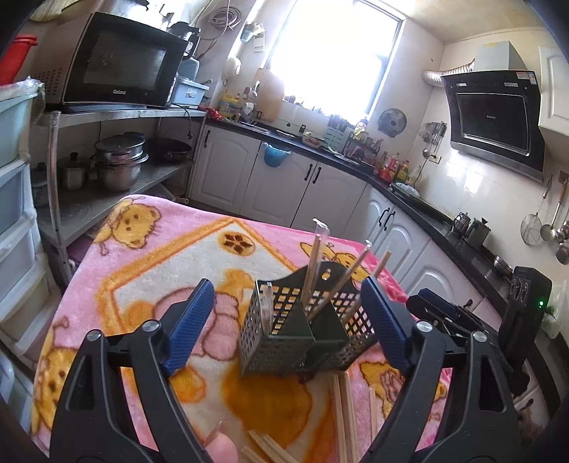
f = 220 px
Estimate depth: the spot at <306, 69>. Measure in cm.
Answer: About 169.4 centimeters from the camera.
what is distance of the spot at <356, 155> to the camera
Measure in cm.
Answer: The spot at <356, 155> sits about 185.0 centimeters away.
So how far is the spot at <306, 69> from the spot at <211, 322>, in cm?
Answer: 218.0 centimeters
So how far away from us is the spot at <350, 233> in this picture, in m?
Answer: Close to 1.602 meters.
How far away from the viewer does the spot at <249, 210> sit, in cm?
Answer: I'd say 164.2 centimeters.
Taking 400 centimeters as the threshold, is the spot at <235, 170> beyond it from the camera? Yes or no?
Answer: No
